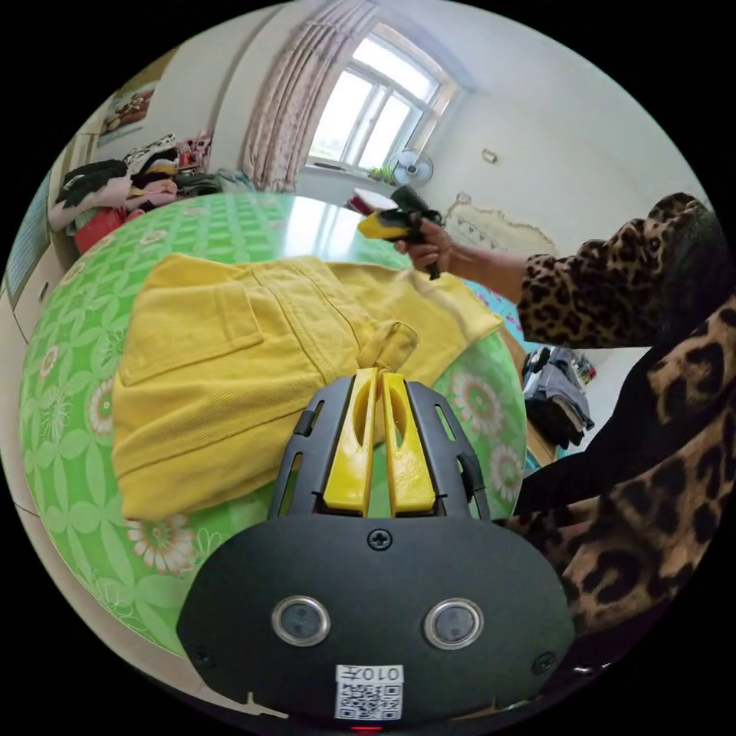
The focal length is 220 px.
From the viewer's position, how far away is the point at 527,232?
1.775 m

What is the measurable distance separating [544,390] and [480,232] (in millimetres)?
2308

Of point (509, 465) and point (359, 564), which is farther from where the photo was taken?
point (509, 465)

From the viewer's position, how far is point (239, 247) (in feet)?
1.072

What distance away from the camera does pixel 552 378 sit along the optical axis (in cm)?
81.7

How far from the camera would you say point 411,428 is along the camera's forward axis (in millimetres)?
87

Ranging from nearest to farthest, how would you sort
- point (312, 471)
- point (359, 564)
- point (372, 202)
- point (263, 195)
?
point (359, 564) < point (312, 471) < point (263, 195) < point (372, 202)

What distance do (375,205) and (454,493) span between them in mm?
1549

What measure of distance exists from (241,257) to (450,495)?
0.436 meters

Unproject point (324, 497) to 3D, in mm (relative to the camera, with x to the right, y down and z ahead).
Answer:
(-15, 39, 62)

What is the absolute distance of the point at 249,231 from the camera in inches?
14.66

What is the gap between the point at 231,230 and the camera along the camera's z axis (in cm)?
35.6

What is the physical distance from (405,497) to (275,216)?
2.211 ft

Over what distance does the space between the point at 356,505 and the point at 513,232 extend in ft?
9.901

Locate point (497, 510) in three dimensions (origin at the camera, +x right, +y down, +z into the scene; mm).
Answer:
(167, 177, 223)

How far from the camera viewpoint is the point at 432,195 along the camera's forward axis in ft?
7.470

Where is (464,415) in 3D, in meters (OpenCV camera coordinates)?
(0.135, 0.057, 0.288)

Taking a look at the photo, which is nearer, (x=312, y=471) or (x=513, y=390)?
(x=312, y=471)

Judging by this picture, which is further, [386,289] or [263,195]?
[263,195]

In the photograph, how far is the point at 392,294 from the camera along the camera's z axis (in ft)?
1.187

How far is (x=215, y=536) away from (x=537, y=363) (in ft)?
4.698

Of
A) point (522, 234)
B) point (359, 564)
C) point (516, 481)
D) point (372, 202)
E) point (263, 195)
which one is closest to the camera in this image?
point (359, 564)

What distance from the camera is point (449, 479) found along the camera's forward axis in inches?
2.62
